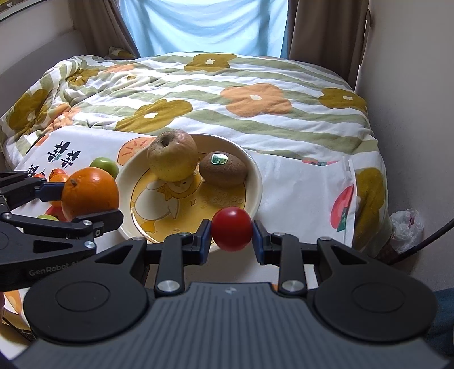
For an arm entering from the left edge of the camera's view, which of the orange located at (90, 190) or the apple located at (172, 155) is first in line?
the orange
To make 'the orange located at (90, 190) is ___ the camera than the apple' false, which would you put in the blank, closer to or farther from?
farther from
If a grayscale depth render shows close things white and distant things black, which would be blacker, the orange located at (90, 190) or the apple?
the apple
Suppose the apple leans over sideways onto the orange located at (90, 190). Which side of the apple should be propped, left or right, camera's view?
left
